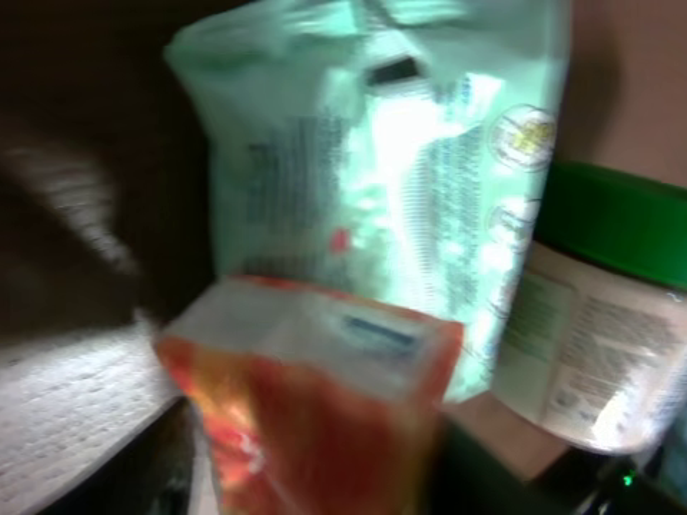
Relative to the end effector, the green lid @ 653,229 falls on the right.
In the photo, the pale green crinkly plastic pouch @ 375,102 is found to the right of the gripper.
Depth-wise, along the approach, the pale green crinkly plastic pouch @ 375,102 lies in front of the fingers by 17 millimeters.
In the gripper's forward direction, the gap from the tips to the green lid @ 653,229 measures 48 millimeters.
